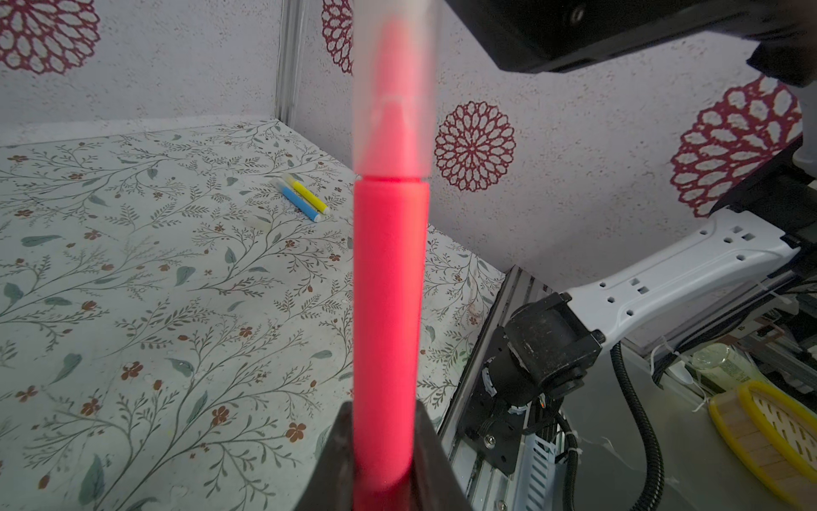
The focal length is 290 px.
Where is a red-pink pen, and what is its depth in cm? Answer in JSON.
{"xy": [395, 25], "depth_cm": 4.9}
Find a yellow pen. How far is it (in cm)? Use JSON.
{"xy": [290, 179], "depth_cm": 58.5}
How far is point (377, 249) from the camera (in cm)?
5.7
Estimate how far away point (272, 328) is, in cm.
35.8
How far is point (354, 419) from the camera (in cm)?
7.0
